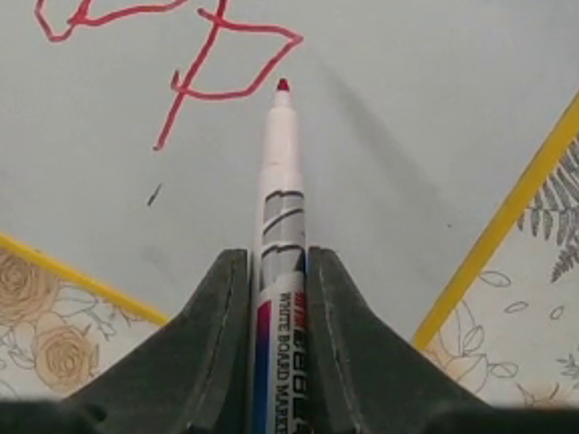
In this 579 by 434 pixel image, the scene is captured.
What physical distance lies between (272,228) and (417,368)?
0.058 meters

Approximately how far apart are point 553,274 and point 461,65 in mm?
128

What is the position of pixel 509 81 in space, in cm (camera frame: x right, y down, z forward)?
(5.8, -3.6, 20.6)

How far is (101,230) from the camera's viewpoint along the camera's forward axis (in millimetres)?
279

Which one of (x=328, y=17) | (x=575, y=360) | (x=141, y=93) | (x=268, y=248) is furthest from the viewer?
(x=575, y=360)

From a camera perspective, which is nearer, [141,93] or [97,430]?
[97,430]

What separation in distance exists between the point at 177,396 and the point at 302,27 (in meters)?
0.150

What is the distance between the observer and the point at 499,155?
0.719 feet

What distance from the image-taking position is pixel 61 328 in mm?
339

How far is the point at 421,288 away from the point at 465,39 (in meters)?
0.085

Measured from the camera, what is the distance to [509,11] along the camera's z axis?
196mm

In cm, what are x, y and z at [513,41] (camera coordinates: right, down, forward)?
(5.7, -4.5, 20.0)

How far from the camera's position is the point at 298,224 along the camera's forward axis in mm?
147

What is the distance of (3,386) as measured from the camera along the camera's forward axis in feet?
1.120

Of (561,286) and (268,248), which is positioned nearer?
(268,248)

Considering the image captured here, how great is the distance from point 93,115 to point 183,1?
0.054 metres

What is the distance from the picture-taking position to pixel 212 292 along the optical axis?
12.2 cm

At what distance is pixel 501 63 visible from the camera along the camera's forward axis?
0.670 ft

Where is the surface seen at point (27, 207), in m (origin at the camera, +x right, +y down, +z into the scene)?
(-0.094, -0.004, 0.283)

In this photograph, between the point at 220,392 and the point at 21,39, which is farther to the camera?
the point at 21,39

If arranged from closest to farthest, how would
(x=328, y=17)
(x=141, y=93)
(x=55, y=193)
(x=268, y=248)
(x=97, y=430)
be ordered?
(x=97, y=430) → (x=268, y=248) → (x=328, y=17) → (x=141, y=93) → (x=55, y=193)

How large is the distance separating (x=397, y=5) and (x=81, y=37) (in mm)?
97

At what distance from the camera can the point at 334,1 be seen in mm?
208
